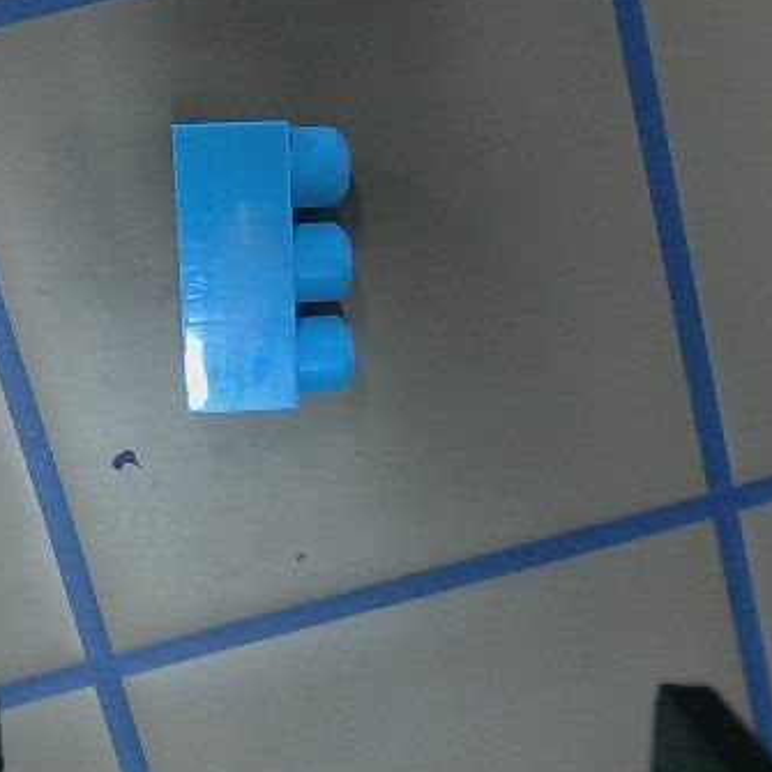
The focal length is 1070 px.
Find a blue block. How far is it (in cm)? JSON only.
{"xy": [247, 261], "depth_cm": 34.2}
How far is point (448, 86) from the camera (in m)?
0.37
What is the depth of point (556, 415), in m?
0.39
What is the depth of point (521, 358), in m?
0.39
